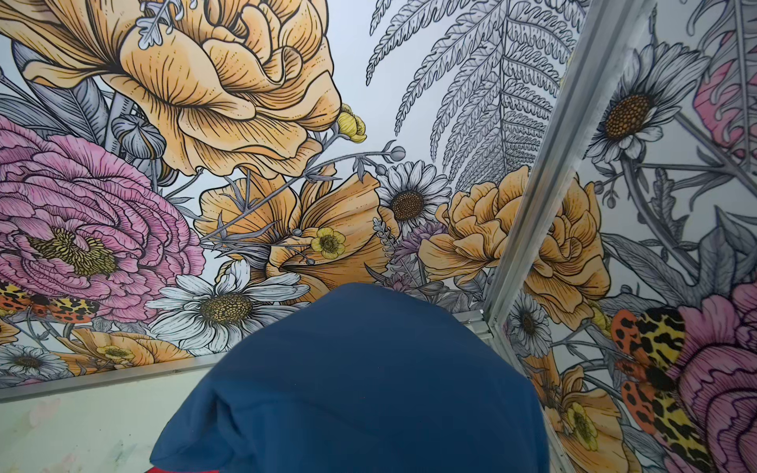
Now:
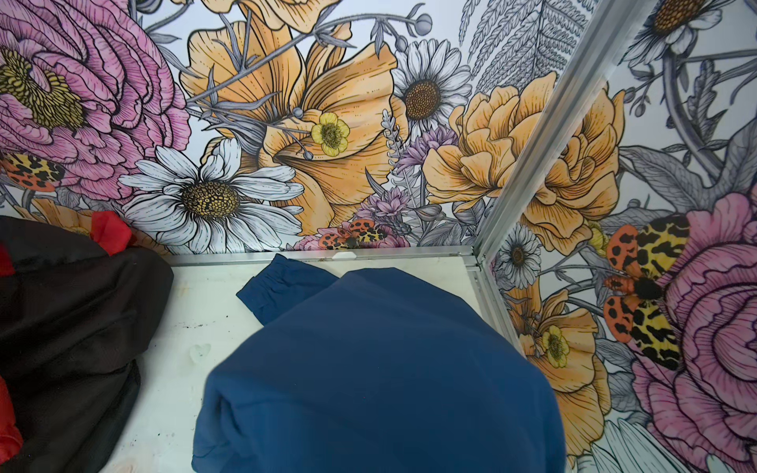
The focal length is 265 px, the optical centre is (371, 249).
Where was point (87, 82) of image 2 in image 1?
[119, 239]
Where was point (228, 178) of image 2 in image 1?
[240, 290]
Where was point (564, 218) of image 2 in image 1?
[564, 293]
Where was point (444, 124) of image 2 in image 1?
[431, 219]
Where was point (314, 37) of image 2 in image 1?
[304, 178]
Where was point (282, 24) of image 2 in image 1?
[276, 174]
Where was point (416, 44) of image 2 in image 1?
[394, 167]
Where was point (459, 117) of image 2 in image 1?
[445, 212]
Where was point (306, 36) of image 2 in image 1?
[297, 178]
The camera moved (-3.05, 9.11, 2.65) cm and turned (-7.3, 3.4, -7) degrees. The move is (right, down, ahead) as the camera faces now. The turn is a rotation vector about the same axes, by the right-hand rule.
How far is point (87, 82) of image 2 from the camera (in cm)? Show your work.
Match in image 1: (119, 239)
Lens distortion: small, but non-square pixels can throw off triangulation
Depth by eye ≈ 33.7 cm
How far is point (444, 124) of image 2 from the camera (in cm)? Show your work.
Match in image 1: (431, 219)
Lens distortion: small, but non-square pixels can throw off triangulation
Depth by eye ≈ 41.5 cm
